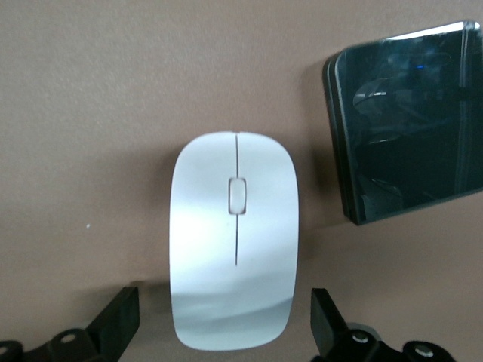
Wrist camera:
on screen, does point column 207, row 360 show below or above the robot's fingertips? below
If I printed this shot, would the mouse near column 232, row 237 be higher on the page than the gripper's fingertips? yes
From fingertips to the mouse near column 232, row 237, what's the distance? 1.9 inches
